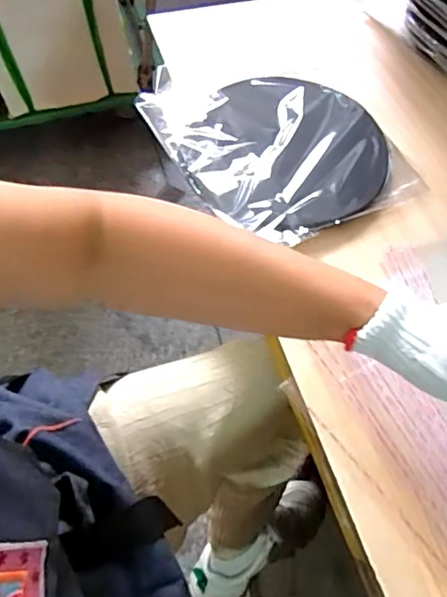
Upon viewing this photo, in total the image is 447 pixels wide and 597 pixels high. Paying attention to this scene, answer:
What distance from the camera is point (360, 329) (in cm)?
32.9

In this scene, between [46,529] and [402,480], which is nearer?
[46,529]

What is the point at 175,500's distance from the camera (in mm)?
585

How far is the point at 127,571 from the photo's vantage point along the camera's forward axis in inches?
18.43

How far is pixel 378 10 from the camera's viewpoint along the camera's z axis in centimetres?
76.9

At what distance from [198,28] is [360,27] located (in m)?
0.25

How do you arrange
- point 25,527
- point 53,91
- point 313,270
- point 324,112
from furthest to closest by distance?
1. point 53,91
2. point 324,112
3. point 313,270
4. point 25,527

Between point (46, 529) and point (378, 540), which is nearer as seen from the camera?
point (46, 529)

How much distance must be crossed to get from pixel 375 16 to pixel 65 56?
0.99m

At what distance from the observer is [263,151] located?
0.63 m

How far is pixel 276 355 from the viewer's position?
531mm

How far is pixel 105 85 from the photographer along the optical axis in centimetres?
156.0

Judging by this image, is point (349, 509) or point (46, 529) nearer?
point (46, 529)

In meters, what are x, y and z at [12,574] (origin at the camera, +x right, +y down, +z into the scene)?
(-0.100, 0.132, 0.298)

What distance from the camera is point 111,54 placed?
149.0cm

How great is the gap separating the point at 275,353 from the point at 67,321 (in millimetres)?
1029

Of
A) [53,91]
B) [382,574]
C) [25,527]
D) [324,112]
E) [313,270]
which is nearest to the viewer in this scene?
[25,527]

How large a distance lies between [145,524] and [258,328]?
7.71 inches

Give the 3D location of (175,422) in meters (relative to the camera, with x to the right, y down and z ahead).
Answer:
(-0.045, 0.121, 0.580)

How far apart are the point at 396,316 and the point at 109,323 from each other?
1208 millimetres

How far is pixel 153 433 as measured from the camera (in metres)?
0.57

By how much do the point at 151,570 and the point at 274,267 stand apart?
266 mm

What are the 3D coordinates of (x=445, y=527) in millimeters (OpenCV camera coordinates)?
(183, 183, 450)
